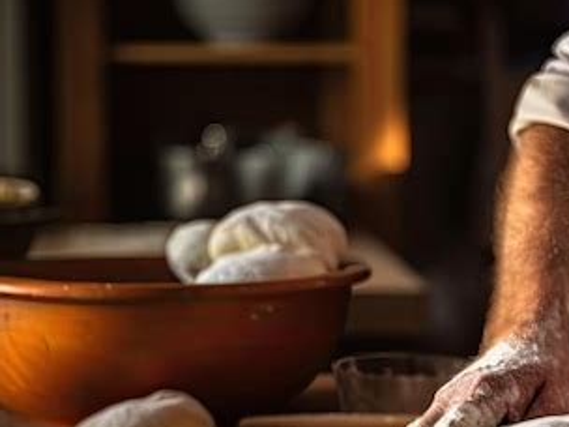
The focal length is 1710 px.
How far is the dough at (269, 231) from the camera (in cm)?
218.4
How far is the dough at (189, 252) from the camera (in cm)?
221.3
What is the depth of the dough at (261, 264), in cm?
209.2
